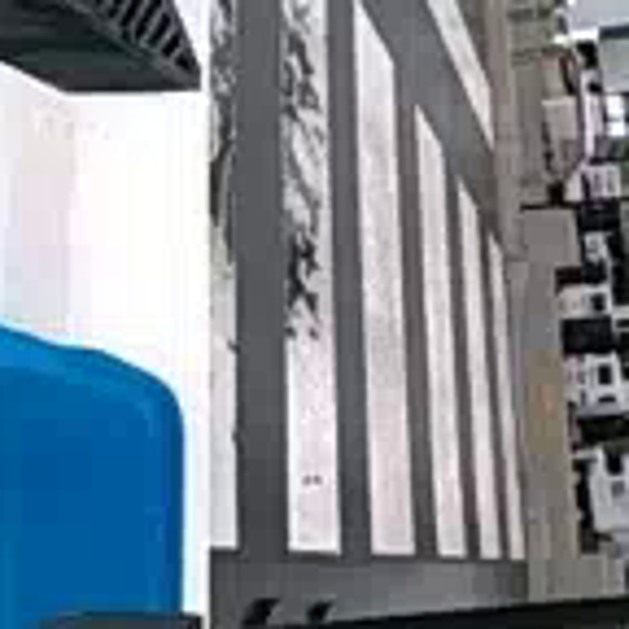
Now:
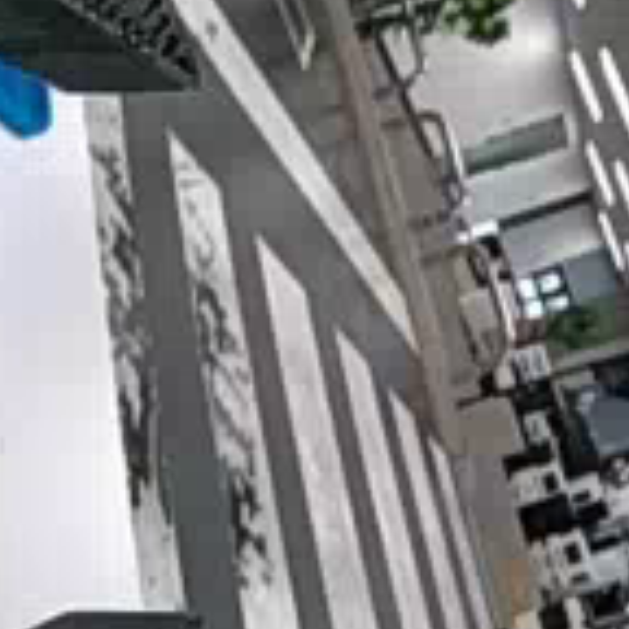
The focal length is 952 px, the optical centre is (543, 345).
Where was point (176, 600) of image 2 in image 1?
[229, 337]
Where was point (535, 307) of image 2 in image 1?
[618, 126]
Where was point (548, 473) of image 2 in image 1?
[597, 294]
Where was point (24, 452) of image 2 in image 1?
[126, 150]
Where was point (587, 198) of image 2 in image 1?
out of view
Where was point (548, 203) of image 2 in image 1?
out of view
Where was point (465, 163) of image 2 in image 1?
out of view
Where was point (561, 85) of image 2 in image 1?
out of view
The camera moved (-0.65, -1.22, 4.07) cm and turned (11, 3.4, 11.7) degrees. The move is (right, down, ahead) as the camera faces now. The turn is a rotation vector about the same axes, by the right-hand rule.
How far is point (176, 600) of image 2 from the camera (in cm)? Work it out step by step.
Same point in image 1: (229, 337)
Lens distortion: small
Without the rotation = (229, 337) rotated by (-11, -3.4, -11.7) degrees = (181, 596)
Shift in x = 181 − 176 = 5 px, too small to triangulate
Estimated depth ≈ 224.0 cm
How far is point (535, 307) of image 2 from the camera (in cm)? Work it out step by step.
Same point in image 1: (618, 126)
Lens distortion: small
Without the rotation = (618, 126) rotated by (-11, -3.4, -11.7) degrees = (534, 307)
Shift in x = 534 − 535 = -1 px, too small to triangulate
Estimated depth ≈ 845.6 cm
